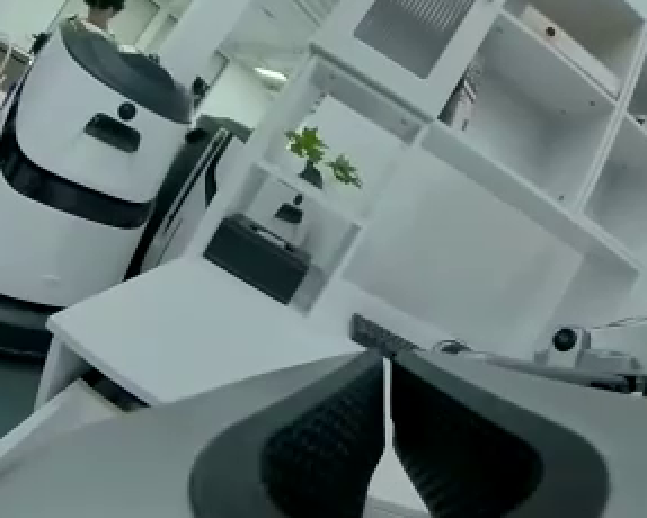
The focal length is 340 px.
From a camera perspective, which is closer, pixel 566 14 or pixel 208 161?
pixel 566 14

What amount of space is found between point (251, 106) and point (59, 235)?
3.89m

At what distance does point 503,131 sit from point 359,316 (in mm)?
663

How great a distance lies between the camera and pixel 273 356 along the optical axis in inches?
21.82

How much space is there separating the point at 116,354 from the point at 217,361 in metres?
0.14

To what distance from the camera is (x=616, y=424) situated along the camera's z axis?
55mm

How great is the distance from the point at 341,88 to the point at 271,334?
533mm

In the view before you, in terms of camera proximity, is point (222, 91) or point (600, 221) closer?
point (600, 221)

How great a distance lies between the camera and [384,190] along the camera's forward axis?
25.73 inches

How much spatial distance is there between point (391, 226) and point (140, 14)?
5484 mm

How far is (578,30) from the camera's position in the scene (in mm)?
682

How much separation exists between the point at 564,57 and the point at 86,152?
1273mm

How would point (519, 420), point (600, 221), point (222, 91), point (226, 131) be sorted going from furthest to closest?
point (222, 91)
point (226, 131)
point (600, 221)
point (519, 420)

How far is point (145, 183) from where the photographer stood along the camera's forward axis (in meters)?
1.03

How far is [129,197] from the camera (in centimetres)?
101.1

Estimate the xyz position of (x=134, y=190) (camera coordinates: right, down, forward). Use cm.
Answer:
(-60.1, -19.6, 101.2)

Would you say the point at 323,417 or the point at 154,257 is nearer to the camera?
the point at 323,417

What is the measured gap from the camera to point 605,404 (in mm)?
62

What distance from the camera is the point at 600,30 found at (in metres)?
0.64

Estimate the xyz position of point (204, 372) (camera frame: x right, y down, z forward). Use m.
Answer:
(-0.152, 0.147, 0.434)

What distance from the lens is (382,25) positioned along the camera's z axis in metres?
0.57

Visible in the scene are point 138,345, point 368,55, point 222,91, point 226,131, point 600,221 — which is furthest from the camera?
point 222,91

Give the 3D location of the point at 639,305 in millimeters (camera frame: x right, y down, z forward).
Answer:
(816, 164, 685)
